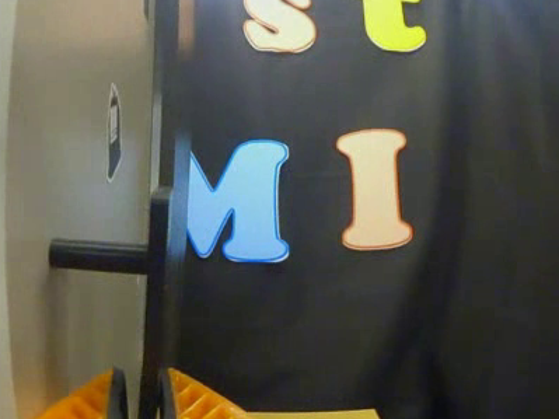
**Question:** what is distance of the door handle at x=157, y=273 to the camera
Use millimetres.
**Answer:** 117 mm

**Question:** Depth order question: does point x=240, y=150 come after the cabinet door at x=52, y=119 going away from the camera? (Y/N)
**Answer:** Y

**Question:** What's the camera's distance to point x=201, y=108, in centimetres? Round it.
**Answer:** 96 cm

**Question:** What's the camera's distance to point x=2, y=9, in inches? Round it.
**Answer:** 3 in

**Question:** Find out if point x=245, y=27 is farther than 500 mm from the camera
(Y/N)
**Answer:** Y

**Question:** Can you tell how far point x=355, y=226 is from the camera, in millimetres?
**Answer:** 967 mm

